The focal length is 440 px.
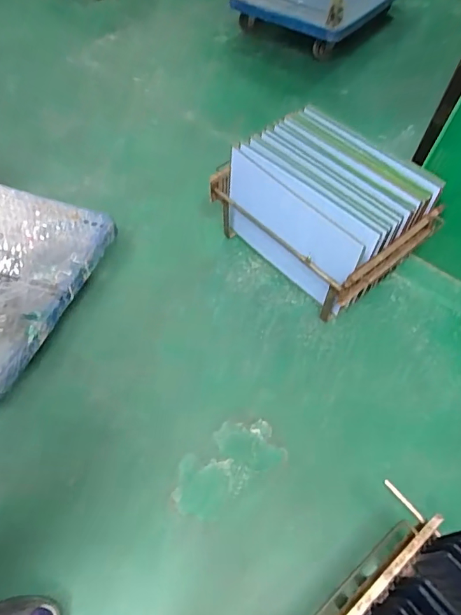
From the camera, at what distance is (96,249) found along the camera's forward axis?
3.907 feet

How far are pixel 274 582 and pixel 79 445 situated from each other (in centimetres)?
54.3

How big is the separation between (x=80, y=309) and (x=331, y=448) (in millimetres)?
807

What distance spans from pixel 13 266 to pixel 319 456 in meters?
0.913

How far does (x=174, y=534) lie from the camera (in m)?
0.953

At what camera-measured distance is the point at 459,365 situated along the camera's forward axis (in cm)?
121.1

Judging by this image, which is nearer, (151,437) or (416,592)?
(416,592)

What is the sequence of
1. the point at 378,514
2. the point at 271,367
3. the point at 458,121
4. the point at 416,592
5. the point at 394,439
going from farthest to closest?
the point at 458,121 > the point at 271,367 > the point at 394,439 > the point at 378,514 > the point at 416,592

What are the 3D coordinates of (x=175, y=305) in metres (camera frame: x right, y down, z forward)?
(-0.168, -0.007, 1.336)

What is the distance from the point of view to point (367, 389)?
3.687 ft

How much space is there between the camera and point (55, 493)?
102.6 cm

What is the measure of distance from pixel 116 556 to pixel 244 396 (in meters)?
0.455

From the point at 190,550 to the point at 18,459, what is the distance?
470 mm

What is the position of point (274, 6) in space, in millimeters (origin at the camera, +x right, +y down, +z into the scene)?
(188, -1275, 1854)

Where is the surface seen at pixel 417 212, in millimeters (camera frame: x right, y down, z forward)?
(474, -240, 1111)

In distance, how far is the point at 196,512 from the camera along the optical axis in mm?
972

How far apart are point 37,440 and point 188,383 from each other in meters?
0.396

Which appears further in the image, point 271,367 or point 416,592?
point 271,367

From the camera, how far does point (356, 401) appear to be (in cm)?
110.8

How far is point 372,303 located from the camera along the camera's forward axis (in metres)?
1.315

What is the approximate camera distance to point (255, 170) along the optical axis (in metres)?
1.151

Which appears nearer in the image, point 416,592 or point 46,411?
point 416,592

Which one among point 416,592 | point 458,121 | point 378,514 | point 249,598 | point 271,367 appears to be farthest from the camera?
point 458,121
